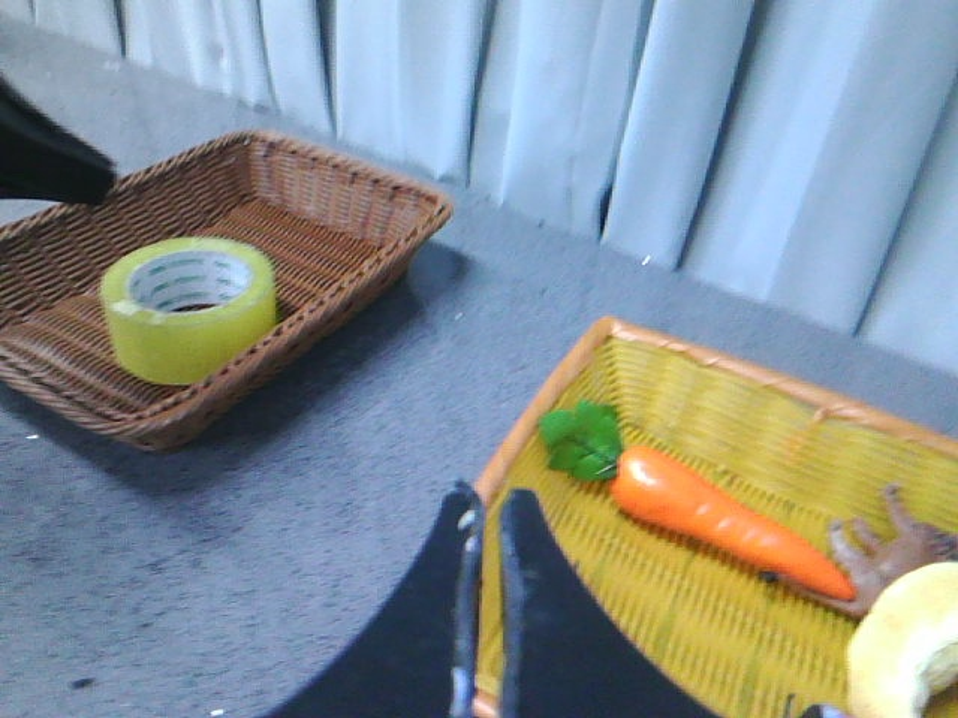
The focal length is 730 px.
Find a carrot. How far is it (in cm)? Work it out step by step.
Location: (656, 489)
Endpoints: (546, 415), (842, 599)
Size in the image = √((842 - 546)² + (599 - 415)²) = 349 px
Physical size ≈ 18.6 cm
Depth = focal length × physical size / size in the image = 730 × 18.6 / 349 = 38.9 cm
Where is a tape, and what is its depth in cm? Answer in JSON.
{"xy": [160, 335], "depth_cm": 46.1}
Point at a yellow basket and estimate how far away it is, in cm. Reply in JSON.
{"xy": [806, 455], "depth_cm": 46.0}
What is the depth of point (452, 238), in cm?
69.3
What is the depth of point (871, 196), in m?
0.568
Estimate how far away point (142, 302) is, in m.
0.491
